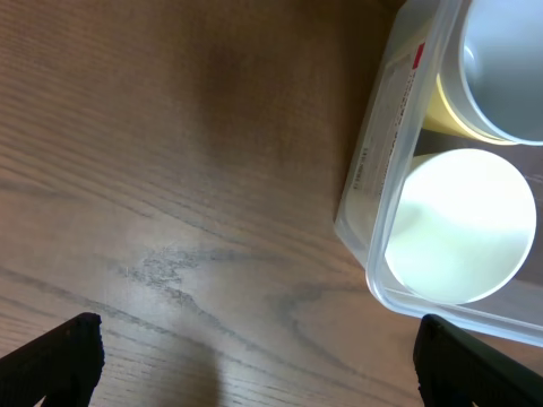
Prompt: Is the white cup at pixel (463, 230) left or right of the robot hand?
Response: Right

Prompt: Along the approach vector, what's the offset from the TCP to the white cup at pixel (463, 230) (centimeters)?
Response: Roughly 10.0 cm

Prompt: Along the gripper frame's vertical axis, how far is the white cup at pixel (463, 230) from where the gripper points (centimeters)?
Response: Down by 2.7 cm

